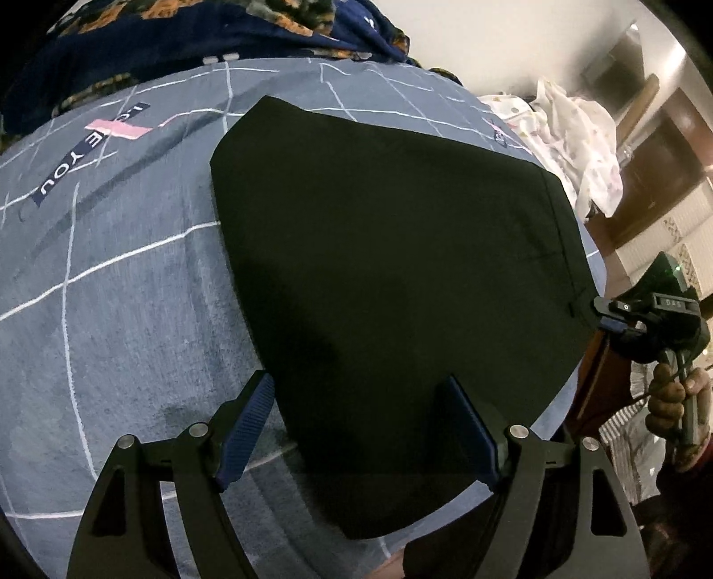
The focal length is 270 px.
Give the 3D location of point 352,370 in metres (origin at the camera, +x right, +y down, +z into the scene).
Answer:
(-0.002, 0.028, 0.111)

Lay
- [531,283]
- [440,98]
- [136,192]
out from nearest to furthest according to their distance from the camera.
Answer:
[136,192], [531,283], [440,98]

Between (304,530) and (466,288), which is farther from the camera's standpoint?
(466,288)

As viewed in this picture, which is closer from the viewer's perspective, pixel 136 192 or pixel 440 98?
pixel 136 192

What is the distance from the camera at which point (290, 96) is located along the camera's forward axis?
0.213 m

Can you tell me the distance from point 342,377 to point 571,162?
3.457 feet

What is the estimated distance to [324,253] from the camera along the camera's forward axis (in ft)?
0.416

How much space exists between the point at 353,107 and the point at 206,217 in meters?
0.207

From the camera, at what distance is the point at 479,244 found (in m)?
0.156

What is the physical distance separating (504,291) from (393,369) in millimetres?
89

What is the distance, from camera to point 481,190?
0.565ft

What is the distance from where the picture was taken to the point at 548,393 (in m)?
0.133

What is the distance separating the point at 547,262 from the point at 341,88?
28.7cm

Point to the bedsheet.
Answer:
[112,276]

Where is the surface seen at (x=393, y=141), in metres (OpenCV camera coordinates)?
(0.025, -0.112, 0.167)

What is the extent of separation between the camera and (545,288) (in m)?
0.166

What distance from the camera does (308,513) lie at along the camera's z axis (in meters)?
0.095

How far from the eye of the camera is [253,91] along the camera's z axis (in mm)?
193
